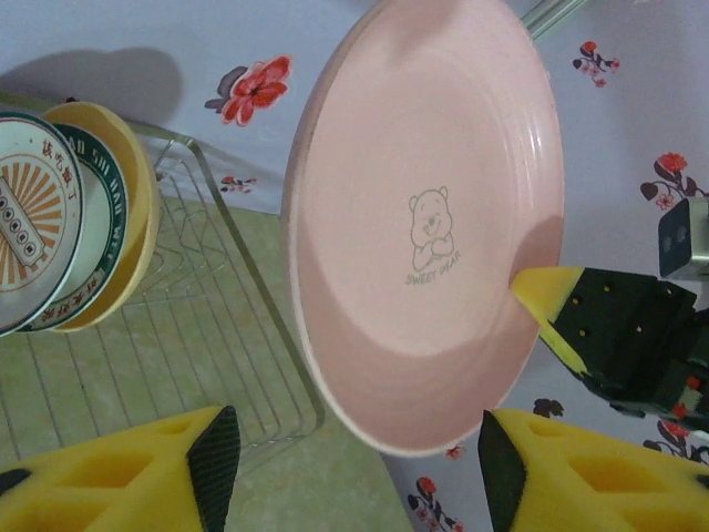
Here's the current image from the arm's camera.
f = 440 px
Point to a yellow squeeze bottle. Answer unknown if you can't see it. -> unknown
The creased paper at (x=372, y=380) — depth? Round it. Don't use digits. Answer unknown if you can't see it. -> unknown
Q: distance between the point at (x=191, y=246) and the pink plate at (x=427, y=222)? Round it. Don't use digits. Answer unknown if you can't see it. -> Forty-nine centimetres.
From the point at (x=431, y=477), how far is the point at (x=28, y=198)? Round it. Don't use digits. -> Sixty-seven centimetres.
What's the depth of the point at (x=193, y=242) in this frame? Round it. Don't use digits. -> Sixty-three centimetres.
